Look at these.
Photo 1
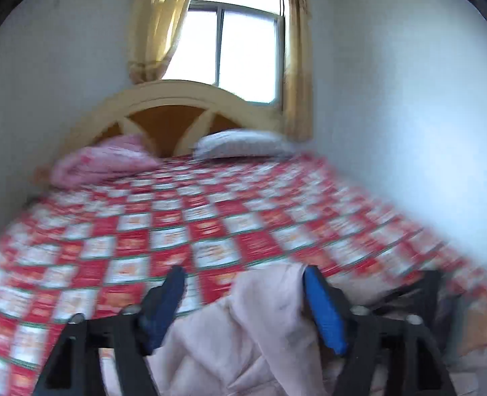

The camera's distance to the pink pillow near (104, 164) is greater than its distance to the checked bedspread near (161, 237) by 31.8 cm.
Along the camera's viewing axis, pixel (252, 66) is 127.0 cm out.
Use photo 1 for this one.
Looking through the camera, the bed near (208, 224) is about 46.2 cm away.
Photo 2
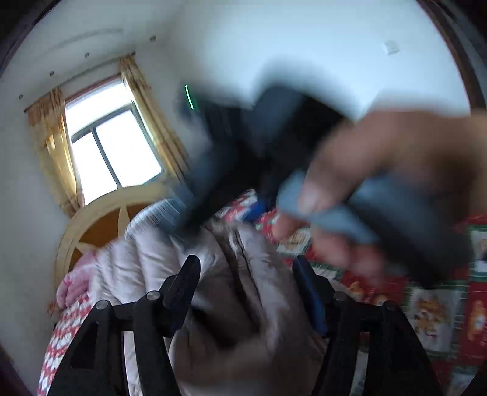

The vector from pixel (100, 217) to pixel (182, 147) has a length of 95.9 cm.
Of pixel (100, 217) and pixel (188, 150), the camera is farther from pixel (188, 150).
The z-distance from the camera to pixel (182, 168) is 159.8 cm.
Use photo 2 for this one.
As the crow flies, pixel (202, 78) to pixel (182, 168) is 89.0 cm.
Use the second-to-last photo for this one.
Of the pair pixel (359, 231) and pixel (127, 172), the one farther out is pixel (127, 172).
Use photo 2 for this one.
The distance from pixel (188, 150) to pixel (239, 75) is 89.0 cm.
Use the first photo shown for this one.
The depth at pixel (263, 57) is 126.6 cm.
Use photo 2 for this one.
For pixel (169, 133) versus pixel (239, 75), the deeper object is pixel (169, 133).
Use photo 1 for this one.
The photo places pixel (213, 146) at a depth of 97.0 cm.
